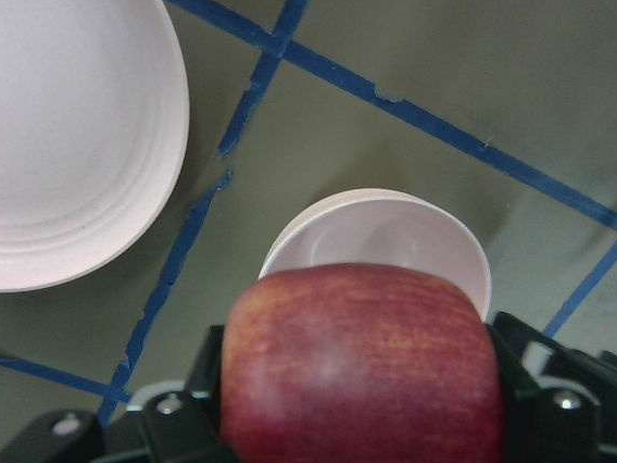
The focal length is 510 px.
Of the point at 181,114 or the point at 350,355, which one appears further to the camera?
the point at 181,114

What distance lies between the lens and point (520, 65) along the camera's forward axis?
10.33 inches

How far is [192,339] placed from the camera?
316mm

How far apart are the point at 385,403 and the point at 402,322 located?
0.02 m

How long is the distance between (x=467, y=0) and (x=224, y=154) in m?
0.14

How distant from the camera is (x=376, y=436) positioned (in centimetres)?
10.9

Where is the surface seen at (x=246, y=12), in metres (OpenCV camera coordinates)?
(-0.030, -0.104, 0.240)

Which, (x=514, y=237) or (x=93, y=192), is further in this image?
(x=514, y=237)

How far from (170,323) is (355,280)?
21.0 cm

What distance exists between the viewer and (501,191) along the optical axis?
0.958 feet

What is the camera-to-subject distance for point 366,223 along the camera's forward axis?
0.29 meters

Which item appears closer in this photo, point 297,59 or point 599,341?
point 297,59

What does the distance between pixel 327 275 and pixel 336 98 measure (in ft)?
0.50

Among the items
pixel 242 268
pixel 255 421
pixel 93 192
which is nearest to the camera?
pixel 255 421

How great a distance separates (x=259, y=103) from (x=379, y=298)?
0.537 feet

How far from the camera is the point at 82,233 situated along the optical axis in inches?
10.36

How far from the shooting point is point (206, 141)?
264mm

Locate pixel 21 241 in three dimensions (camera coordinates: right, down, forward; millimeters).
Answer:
(-150, 5, 266)

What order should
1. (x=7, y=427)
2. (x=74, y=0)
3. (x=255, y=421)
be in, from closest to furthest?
(x=255, y=421), (x=74, y=0), (x=7, y=427)

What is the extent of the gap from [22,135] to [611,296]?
36.0 centimetres

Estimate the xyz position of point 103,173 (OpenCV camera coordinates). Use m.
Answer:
(-0.105, -0.030, 0.260)

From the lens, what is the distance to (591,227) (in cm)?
30.8

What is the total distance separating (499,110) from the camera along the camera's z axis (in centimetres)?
27.1
